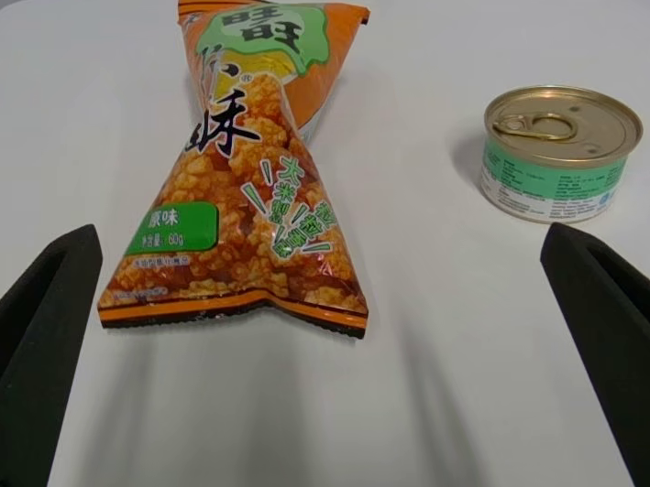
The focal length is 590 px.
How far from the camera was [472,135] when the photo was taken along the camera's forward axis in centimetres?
33.5

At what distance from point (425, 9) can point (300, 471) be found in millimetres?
396

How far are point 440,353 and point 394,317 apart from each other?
0.97 inches

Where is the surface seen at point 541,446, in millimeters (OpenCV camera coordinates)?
(70, 66, 194)

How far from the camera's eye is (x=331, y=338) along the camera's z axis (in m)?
0.231

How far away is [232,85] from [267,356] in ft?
0.348

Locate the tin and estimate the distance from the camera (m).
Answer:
[559,153], 0.260 m

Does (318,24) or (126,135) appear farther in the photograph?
(126,135)

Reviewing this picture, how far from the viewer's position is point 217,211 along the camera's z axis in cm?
20.6

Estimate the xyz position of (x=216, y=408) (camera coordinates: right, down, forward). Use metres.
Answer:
(-0.039, 0.060, 0.208)

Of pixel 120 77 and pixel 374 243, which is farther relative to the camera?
pixel 120 77

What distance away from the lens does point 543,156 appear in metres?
0.258

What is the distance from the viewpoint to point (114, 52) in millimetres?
451

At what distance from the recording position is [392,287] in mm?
250

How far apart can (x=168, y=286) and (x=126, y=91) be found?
240mm

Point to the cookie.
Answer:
(249,170)

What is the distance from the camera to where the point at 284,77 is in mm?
246

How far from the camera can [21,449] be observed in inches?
3.04

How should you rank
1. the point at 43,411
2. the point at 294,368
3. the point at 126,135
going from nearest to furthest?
the point at 43,411 < the point at 294,368 < the point at 126,135
